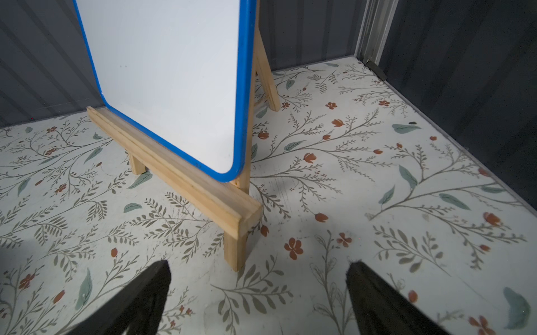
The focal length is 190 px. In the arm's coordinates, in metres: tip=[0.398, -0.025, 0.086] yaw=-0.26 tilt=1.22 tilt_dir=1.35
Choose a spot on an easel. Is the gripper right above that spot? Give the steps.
Easel: pixel (224, 201)
Spot straight below the gripper: (272, 302)
Gap right in the image ≈ -0.020 m
Gap up in the image ≈ 0.031 m
Image right, in the arm's axes = (cos(yaw), sin(yaw)) = (cos(-0.26), sin(-0.26)) = (0.966, -0.257)
Image up, in the arm's axes = (-sin(yaw), cos(yaw)) = (0.257, 0.966)
Move = gap right × image right + gap up × image up = -0.020 × (0.966, -0.257) + 0.031 × (0.257, 0.966) = (-0.011, 0.035) m
Goal = tip + move = (0.398, -0.025) + (-0.011, 0.035) = (0.387, 0.010) m
Length of the move = √((-0.011)² + 0.035²) = 0.037 m
Lined up (within 0.02 m)? 0.037 ≥ 0.02, so no
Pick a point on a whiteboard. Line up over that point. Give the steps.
Whiteboard: pixel (170, 50)
Spot straight below the gripper: (272, 302)
Gap right in the image ≈ -0.047 m
Gap up in the image ≈ 0.094 m
Image right, in the arm's axes = (cos(yaw), sin(yaw)) = (cos(-0.26), sin(-0.26)) = (0.966, -0.257)
Image up, in the arm's axes = (-sin(yaw), cos(yaw)) = (0.257, 0.966)
Move = gap right × image right + gap up × image up = -0.047 × (0.966, -0.257) + 0.094 × (0.257, 0.966) = (-0.021, 0.103) m
Goal = tip + move = (0.398, -0.025) + (-0.021, 0.103) = (0.377, 0.078) m
Length of the move = √((-0.021)² + 0.103²) = 0.105 m
Already lined up (within 0.02 m)? 0.105 ≥ 0.02, so no
